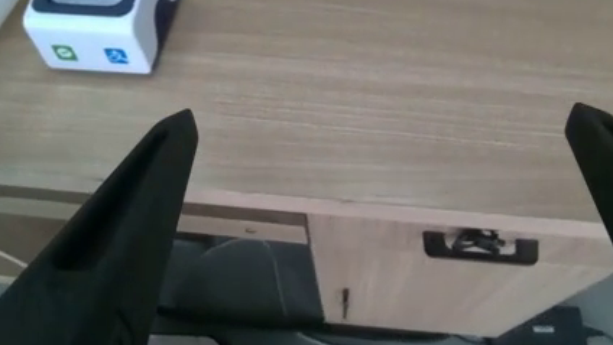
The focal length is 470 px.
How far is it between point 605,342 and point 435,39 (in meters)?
0.802

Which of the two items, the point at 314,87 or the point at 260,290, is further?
the point at 260,290

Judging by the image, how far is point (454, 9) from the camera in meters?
0.422

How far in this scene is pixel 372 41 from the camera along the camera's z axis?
0.404 m

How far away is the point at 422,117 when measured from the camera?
1.203ft

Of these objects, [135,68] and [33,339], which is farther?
[135,68]

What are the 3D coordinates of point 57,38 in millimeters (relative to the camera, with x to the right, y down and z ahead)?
(-196, -107, 382)

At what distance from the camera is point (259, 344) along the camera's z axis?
969 mm

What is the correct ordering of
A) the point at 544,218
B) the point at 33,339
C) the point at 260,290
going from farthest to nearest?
1. the point at 260,290
2. the point at 544,218
3. the point at 33,339

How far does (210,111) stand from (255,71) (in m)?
0.051

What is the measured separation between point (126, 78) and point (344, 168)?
197 mm

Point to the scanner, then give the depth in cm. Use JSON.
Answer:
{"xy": [99, 0], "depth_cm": 38.1}

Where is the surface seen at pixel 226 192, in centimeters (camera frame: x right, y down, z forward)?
(-5.6, 1.4, 34.6)

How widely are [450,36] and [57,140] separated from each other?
1.097 feet

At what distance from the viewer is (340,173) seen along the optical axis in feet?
1.138

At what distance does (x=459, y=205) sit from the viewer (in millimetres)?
335

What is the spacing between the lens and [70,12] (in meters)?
0.372

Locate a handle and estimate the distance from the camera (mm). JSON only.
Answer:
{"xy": [480, 244], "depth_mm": 405}

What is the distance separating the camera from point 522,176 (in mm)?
344
